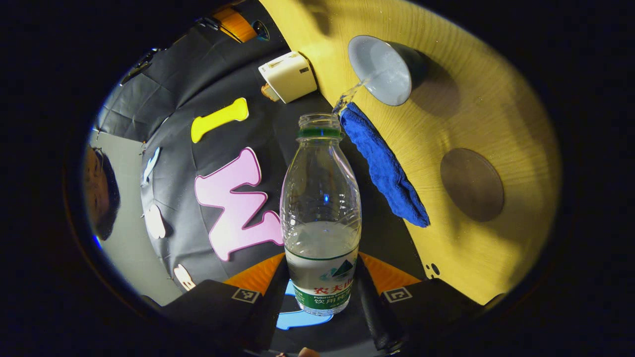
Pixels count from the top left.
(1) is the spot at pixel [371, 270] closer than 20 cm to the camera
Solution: Yes.
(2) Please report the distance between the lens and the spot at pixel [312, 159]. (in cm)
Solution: 10.0
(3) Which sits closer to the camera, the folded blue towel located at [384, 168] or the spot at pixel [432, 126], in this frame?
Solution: spot at pixel [432, 126]
